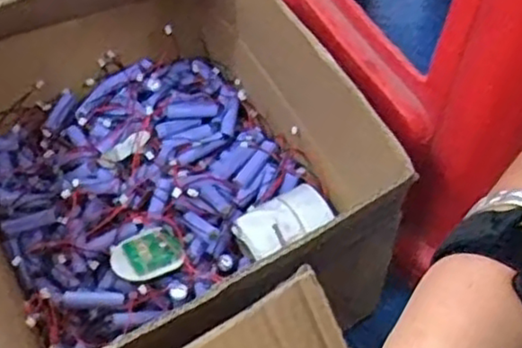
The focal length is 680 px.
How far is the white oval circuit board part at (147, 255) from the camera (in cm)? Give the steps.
Edge pixels: (111, 269), (180, 242)
Actual span ≈ 6.3 cm
Apparent span = sqrt((180 - 111)^2 + (269 - 242)^2) = 74 px
Distance = focal length * actual span / apparent span = 680 * 6.3 / 74 = 57.9 cm
